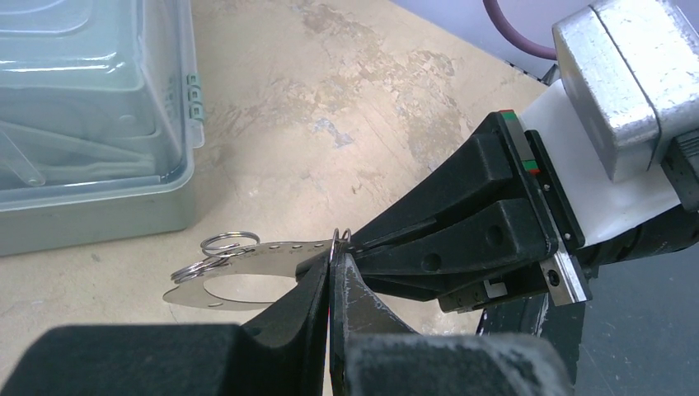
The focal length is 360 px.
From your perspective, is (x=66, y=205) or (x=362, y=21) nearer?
(x=66, y=205)

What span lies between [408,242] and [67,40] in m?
0.210

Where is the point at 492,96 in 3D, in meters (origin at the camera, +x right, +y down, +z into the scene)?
(0.230, -0.174, 0.590)

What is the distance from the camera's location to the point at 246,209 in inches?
15.52

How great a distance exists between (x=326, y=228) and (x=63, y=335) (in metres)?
0.372

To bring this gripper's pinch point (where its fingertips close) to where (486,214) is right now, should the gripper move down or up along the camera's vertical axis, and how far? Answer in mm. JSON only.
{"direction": "up", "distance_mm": 20}

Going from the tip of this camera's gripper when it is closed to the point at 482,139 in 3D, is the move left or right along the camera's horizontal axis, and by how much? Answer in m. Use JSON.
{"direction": "right", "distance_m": 0.057}

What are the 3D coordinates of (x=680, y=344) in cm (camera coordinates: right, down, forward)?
(39.2, 17.2, 42.3)

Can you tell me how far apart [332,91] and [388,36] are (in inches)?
7.10

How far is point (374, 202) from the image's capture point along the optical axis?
43.6 cm

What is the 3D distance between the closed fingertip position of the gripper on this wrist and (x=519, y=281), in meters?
0.085

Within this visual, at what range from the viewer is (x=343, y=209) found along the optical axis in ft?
1.383

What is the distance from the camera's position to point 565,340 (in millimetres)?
393

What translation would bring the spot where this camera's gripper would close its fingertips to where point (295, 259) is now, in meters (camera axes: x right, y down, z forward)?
(-0.019, 0.002, 0.010)

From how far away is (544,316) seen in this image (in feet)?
1.321

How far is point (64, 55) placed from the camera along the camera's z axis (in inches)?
7.32

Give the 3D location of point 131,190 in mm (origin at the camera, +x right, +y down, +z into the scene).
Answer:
(-166, -8, 261)

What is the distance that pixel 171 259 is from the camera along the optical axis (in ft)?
1.150

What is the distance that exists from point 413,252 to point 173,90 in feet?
0.861

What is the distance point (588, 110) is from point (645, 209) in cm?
4.2

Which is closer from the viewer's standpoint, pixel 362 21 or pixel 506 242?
pixel 506 242

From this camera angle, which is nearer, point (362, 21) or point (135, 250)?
point (135, 250)

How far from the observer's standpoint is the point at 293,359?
0.175 feet

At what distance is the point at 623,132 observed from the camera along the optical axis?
89 mm

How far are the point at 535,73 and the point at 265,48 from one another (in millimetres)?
501

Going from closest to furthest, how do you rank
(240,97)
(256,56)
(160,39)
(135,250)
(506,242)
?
1. (506,242)
2. (160,39)
3. (135,250)
4. (240,97)
5. (256,56)

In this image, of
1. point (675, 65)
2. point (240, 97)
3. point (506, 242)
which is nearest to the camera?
point (675, 65)
